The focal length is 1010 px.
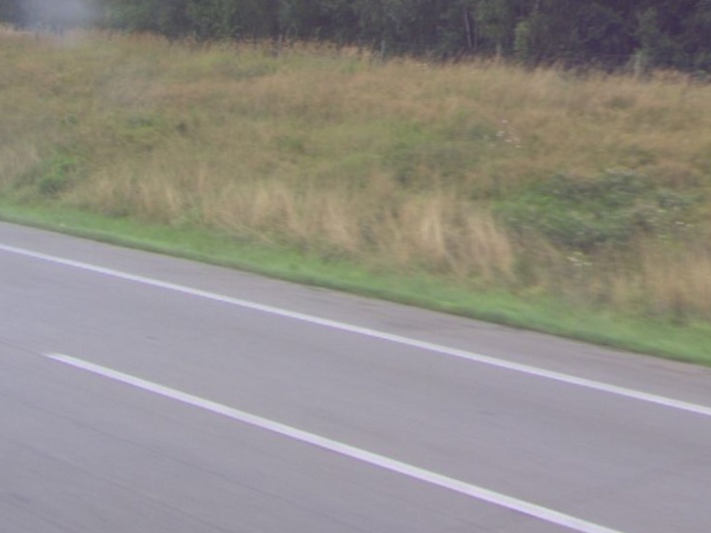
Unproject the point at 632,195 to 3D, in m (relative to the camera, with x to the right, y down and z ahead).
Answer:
(5.48, -1.35, 19.57)

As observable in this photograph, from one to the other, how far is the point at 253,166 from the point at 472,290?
9773 mm

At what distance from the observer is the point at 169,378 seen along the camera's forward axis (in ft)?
25.9

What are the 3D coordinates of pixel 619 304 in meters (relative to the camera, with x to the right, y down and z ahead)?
(4.30, 0.63, 16.19)

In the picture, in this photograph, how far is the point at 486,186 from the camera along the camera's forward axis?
2146 cm

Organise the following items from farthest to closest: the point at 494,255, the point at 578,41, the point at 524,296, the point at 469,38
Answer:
the point at 469,38 → the point at 578,41 → the point at 494,255 → the point at 524,296

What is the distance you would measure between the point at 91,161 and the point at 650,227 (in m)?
17.6

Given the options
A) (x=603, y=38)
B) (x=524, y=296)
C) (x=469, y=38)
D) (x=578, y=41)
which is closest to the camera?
(x=524, y=296)

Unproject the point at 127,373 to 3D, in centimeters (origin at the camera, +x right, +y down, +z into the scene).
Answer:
(-159, 74, 800)

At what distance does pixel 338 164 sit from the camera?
25.2 meters

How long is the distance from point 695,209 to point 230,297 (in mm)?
9164

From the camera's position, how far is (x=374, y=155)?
24.9m

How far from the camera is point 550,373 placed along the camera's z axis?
988 centimetres

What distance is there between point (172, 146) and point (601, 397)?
75.7 feet

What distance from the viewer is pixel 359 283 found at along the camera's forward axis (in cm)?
1638

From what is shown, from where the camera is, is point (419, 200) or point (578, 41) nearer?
point (419, 200)

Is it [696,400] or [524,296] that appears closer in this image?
[696,400]

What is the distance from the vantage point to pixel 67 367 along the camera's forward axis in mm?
7947

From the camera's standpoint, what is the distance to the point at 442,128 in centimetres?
2594

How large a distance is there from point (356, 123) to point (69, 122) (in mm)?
10717

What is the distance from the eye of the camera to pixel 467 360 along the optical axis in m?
10.1

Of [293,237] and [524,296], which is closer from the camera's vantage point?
[524,296]

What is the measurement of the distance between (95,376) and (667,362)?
6458mm
